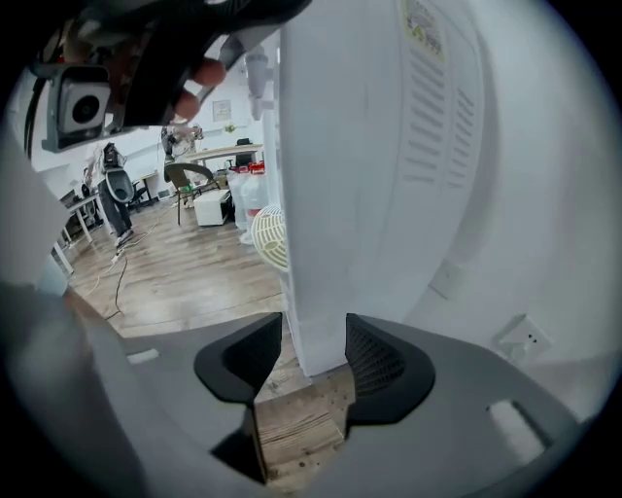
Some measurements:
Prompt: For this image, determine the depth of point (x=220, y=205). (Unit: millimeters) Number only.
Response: 1122

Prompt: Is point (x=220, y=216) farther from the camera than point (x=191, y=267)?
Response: Yes

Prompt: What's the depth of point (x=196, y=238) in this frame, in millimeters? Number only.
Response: 1020

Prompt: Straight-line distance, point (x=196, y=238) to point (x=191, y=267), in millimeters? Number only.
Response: 409

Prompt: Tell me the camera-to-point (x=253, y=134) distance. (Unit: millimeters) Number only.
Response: 2957

